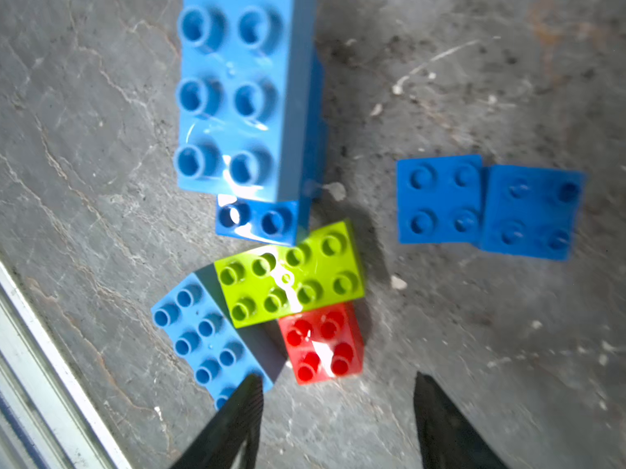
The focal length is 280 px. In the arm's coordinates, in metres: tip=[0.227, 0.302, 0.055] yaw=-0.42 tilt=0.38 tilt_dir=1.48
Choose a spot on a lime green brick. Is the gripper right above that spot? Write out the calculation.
Lime green brick: at (290, 273)
Going straight down, the gripper lands at: (352, 345)
Offset right in the picture ≈ -0.027 m
Offset up in the picture ≈ 0.029 m
Picture right, in the arm's axes = (cos(yaw), sin(yaw)) = (cos(-0.42), sin(-0.42)) = (0.913, -0.408)
Picture up, in the arm's axes = (-sin(yaw), cos(yaw)) = (0.408, 0.913)
Move = offset right · picture right + offset up · picture up = -0.027 · (0.913, -0.408) + 0.029 · (0.408, 0.913) = (-0.013, 0.037) m
Target = tip + move = (0.227, 0.302) + (-0.013, 0.037) = (0.214, 0.339) m
Distance to move = √((-0.013)² + 0.037²) = 0.039 m
Lined up (within 0.02 m)? 0.039 ≥ 0.02, so no
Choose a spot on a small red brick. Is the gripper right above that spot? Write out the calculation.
Small red brick: at (323, 344)
Going straight down, the gripper lands at: (352, 345)
Offset right in the picture ≈ -0.014 m
Offset up in the picture ≈ -0.002 m
Picture right, in the arm's axes = (cos(yaw), sin(yaw)) = (cos(-0.42), sin(-0.42)) = (0.913, -0.408)
Picture up, in the arm's axes = (-sin(yaw), cos(yaw)) = (0.408, 0.913)
Move = offset right · picture right + offset up · picture up = -0.014 · (0.913, -0.408) + (-0.002) · (0.408, 0.913) = (-0.014, 0.004) m
Target = tip + move = (0.227, 0.302) + (-0.014, 0.004) = (0.213, 0.306) m
Distance to move = √((-0.014)² + 0.004²) = 0.015 m
Lined up (within 0.02 m)? 0.015 < 0.02, so yes
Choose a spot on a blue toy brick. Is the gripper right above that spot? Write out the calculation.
Blue toy brick: at (261, 221)
Going straight down, the gripper lands at: (352, 345)
Offset right in the picture ≈ -0.030 m
Offset up in the picture ≈ 0.052 m
Picture right, in the arm's axes = (cos(yaw), sin(yaw)) = (cos(-0.42), sin(-0.42)) = (0.913, -0.408)
Picture up, in the arm's axes = (-sin(yaw), cos(yaw)) = (0.408, 0.913)
Move = offset right · picture right + offset up · picture up = -0.030 · (0.913, -0.408) + 0.052 · (0.408, 0.913) = (-0.006, 0.060) m
Target = tip + move = (0.227, 0.302) + (-0.006, 0.060) = (0.221, 0.362) m
Distance to move = √((-0.006)² + 0.060²) = 0.060 m
Lined up (within 0.02 m)? 0.060 ≥ 0.02, so no
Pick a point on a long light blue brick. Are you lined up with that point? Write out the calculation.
Long light blue brick: at (239, 89)
Going straight down, the gripper lands at: (352, 345)
Offset right in the picture ≈ -0.026 m
Offset up in the picture ≈ 0.086 m
Picture right, in the arm's axes = (cos(yaw), sin(yaw)) = (cos(-0.42), sin(-0.42)) = (0.913, -0.408)
Picture up, in the arm's axes = (-sin(yaw), cos(yaw)) = (0.408, 0.913)
Move = offset right · picture right + offset up · picture up = -0.026 · (0.913, -0.408) + 0.086 · (0.408, 0.913) = (0.011, 0.089) m
Target = tip + move = (0.227, 0.302) + (0.011, 0.089) = (0.238, 0.391) m
Distance to move = √(0.011² + 0.089²) = 0.090 m
Lined up (within 0.02 m)? 0.090 ≥ 0.02, so no
